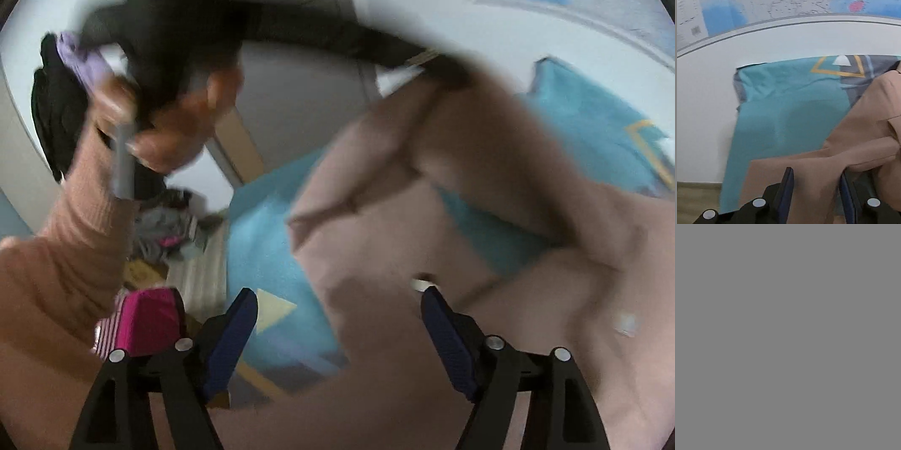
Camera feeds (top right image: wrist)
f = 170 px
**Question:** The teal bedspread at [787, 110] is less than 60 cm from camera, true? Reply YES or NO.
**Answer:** YES

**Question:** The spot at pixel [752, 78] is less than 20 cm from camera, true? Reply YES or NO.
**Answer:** NO

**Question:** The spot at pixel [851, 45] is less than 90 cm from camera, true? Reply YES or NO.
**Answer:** YES

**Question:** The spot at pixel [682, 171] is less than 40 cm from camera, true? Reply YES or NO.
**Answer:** NO

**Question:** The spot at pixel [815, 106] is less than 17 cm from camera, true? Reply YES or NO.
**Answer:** NO

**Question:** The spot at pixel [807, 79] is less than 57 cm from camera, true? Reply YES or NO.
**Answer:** YES

